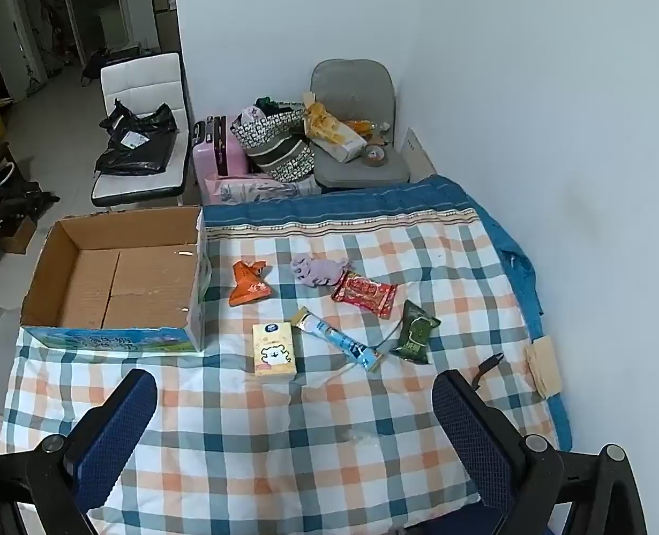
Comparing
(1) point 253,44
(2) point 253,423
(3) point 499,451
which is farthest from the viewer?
(1) point 253,44

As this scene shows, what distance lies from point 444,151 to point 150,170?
45.53 inches

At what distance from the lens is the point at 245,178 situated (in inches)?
52.65

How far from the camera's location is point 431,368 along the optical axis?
0.58m

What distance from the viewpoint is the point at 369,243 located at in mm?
699

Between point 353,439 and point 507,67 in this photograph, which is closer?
point 353,439

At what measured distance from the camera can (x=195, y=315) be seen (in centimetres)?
49.1

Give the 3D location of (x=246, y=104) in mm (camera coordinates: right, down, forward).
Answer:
(-374, -771, 1386)

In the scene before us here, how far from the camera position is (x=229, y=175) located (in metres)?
1.34

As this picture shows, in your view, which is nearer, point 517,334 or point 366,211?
point 517,334

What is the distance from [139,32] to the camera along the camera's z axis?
271.8cm

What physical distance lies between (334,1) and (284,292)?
121.5cm

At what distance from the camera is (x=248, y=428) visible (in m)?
0.47

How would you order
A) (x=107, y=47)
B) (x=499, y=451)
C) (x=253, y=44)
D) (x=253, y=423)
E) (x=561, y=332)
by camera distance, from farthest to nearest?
(x=107, y=47)
(x=253, y=44)
(x=561, y=332)
(x=253, y=423)
(x=499, y=451)

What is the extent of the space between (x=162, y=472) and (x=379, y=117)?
5.055 ft

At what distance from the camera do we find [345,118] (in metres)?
1.42

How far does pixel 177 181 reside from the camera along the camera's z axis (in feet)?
3.89

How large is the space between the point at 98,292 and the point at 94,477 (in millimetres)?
638

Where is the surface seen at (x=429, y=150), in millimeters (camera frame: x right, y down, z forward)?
(403, -458, 1207)

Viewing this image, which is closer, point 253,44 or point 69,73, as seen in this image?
point 253,44

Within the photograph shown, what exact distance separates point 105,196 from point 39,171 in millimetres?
1546

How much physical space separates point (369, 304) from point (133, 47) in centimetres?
411.8

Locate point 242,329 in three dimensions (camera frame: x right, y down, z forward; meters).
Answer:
(-0.152, 0.109, 0.562)
